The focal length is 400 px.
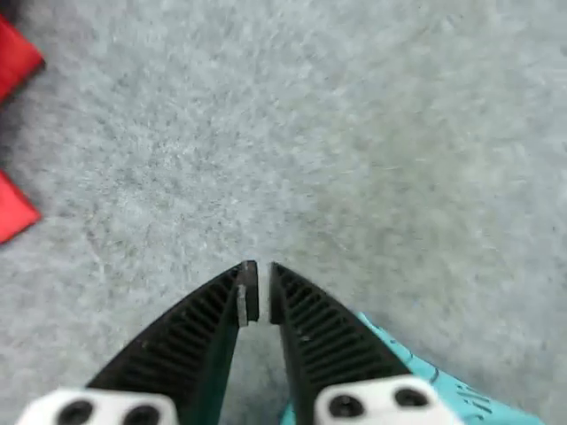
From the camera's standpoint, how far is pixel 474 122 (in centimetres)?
24.0

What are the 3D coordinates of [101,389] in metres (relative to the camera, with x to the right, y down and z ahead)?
(-0.033, 0.035, 0.077)

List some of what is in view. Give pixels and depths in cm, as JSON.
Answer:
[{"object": "bare grey felt table", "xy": [372, 133], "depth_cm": 22.9}]

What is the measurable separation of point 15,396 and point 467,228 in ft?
0.84

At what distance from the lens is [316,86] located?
0.713ft

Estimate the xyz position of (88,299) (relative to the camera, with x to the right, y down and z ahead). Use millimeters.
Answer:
(-90, 45, 196)

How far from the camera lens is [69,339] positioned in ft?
0.64

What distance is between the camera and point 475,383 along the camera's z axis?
25.7 cm

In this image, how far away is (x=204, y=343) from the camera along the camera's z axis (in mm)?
92

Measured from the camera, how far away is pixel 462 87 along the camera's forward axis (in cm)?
23.7

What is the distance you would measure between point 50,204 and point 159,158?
0.177 feet

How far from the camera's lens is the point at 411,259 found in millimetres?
239

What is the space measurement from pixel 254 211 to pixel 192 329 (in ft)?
0.40

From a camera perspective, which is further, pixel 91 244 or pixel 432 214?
pixel 432 214

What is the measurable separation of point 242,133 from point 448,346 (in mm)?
180

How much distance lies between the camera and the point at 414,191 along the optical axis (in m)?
0.24
